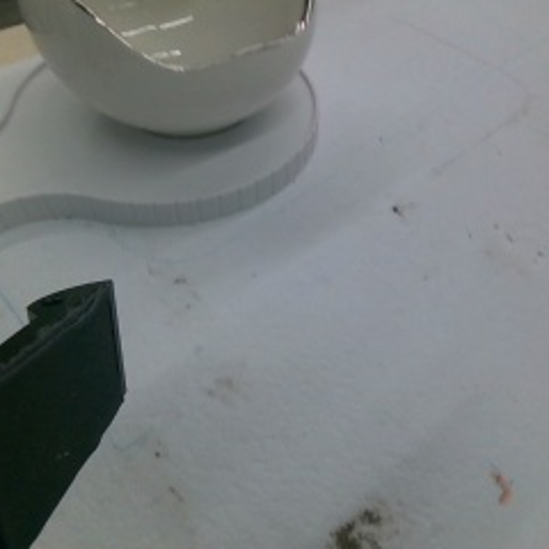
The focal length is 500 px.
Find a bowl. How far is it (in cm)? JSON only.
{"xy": [165, 44], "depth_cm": 28.2}
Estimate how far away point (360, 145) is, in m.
0.289
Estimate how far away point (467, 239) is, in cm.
25.0
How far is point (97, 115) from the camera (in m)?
0.267
